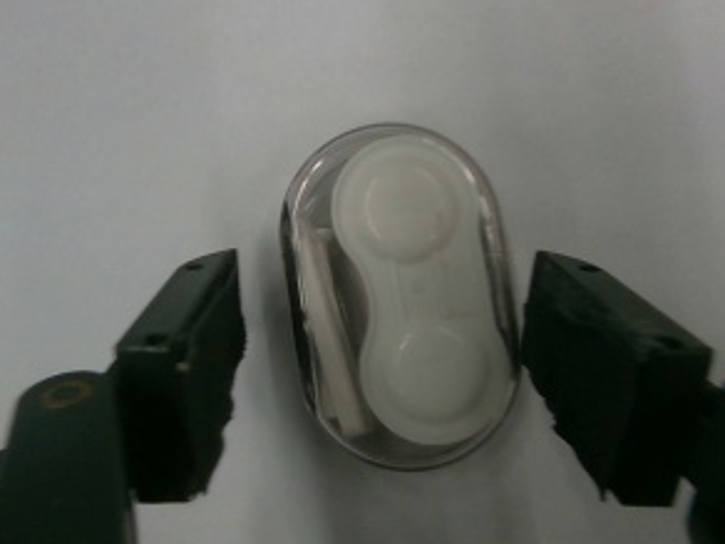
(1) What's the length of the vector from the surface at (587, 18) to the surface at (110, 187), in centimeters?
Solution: 11.1cm.
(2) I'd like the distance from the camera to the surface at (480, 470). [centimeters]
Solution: 11.7cm.
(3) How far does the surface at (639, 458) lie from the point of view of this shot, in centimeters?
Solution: 7.0cm.
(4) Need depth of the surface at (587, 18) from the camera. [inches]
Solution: 4.7in.
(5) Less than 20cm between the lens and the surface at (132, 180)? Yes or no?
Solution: Yes.
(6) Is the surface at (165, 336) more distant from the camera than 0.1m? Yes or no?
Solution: No.
